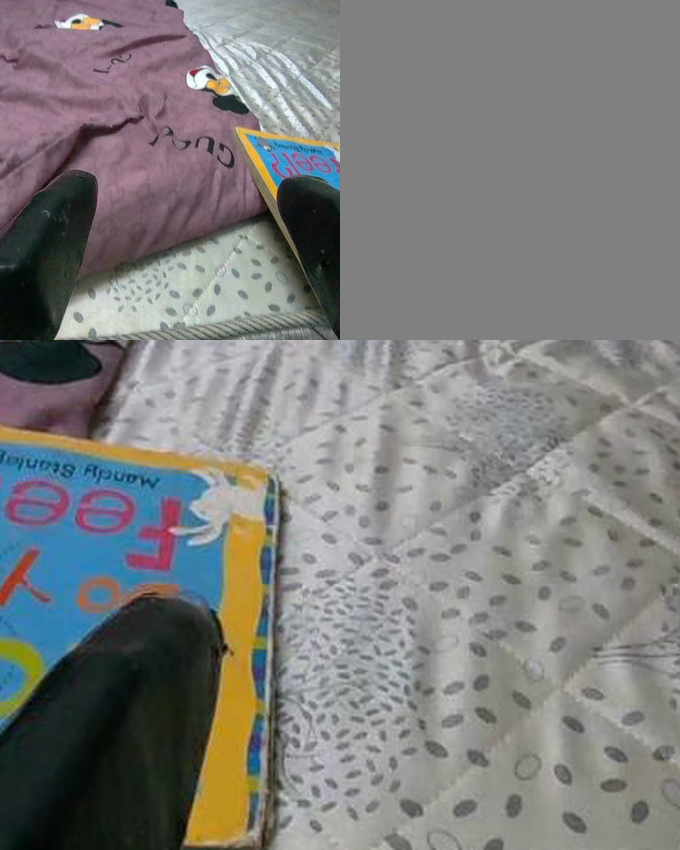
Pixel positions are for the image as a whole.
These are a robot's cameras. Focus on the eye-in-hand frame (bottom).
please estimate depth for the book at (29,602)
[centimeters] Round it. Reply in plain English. The estimated depth of the book at (29,602) from the camera is 27 centimeters.
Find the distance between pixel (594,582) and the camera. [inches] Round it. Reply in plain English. From the lens, pixel (594,582) is about 12 inches away.
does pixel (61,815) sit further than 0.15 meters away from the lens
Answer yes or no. no
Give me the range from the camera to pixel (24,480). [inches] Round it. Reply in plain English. The camera sees pixel (24,480) at a depth of 12 inches.
